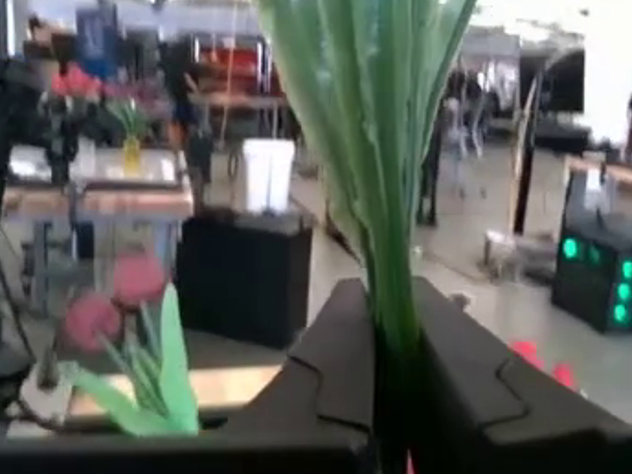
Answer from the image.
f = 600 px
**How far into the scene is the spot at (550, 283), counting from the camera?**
It's roughly 385.1cm from the lens.

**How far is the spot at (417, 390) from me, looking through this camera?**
8.1cm from the camera.

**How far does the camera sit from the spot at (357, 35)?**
It's roughly 8.4cm from the lens.

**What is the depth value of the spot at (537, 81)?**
Estimated at 381.0cm.

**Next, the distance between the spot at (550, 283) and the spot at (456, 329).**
Estimated: 406.7cm.

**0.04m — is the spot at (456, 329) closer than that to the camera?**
no

